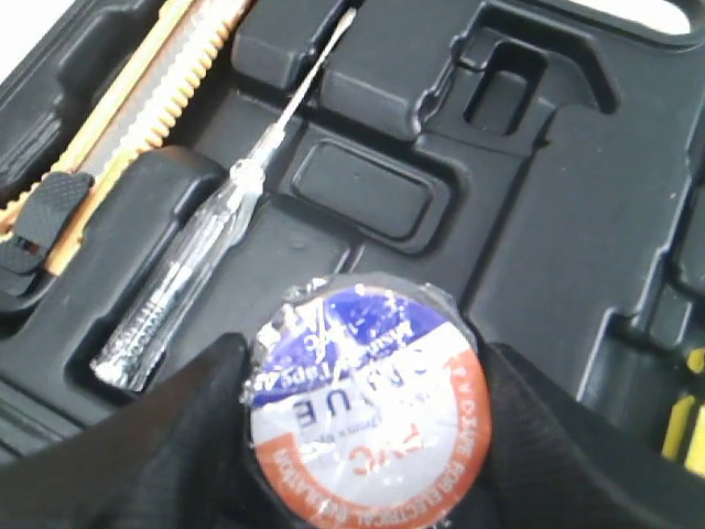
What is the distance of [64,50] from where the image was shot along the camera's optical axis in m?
0.174

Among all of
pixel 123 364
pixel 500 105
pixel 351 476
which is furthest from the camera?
pixel 500 105

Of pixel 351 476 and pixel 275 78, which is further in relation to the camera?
pixel 275 78

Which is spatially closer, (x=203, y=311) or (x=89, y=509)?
(x=89, y=509)

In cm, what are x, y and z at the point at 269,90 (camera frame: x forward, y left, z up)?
(17.7, 2.7, 4.9)

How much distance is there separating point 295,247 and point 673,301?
0.342ft

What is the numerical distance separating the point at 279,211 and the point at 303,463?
0.240 feet

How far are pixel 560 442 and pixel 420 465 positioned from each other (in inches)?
1.28

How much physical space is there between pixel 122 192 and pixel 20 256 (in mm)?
33

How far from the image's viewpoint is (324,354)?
0.354 feet

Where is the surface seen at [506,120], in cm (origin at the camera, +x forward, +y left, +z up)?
(18.0, -5.1, 4.0)

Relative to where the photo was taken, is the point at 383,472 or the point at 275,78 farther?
the point at 275,78

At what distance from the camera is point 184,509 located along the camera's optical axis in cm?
8.4

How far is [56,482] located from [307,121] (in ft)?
0.447

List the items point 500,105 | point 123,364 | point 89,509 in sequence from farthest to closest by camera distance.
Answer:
point 500,105 > point 123,364 > point 89,509

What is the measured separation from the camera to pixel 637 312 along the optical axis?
0.472ft

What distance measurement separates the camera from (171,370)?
140 millimetres

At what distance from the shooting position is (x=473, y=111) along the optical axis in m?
0.182

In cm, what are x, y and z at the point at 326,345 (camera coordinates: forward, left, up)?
(10.8, 0.5, -2.1)

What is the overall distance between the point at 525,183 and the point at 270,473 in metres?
0.104

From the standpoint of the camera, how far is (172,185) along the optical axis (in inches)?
6.13

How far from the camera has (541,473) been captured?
87mm

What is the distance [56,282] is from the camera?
14.7 cm
